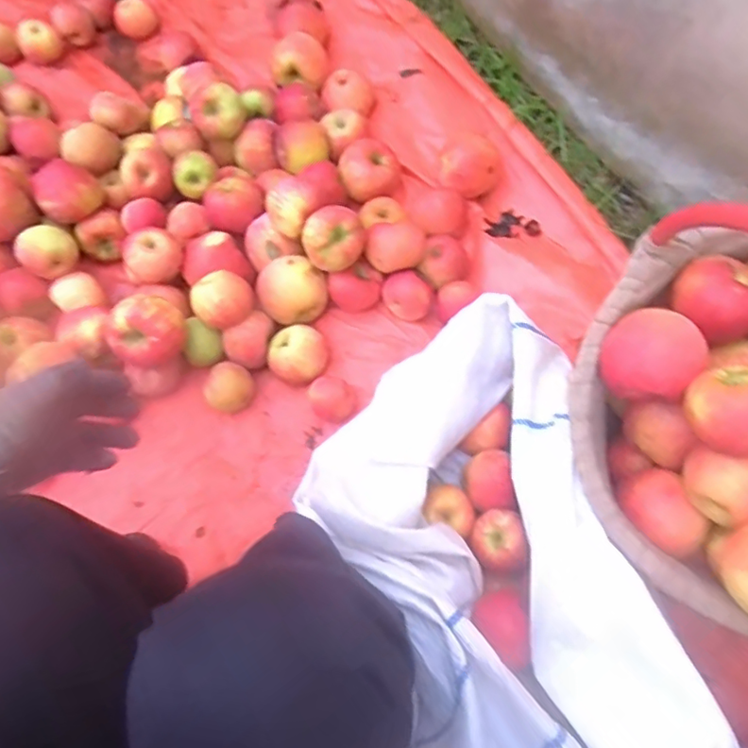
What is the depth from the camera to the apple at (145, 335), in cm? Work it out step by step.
Opposite edges: (103, 330), (186, 330)
Actual size across the view ≈ 9.9 cm
Size in the image = 186 - 103 = 83 px
Focal length ≈ 570 px
Depth = focal length * actual size / size in the image = 570 * 9.9 / 83 = 68.0 cm
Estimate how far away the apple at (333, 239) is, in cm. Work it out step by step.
Opposite edges: (333, 205), (333, 272)
Actual size across the view ≈ 8.1 cm
Size in the image = 272 - 205 = 67 px
Depth = focal length * actual size / size in the image = 570 * 8.1 / 67 = 68.9 cm
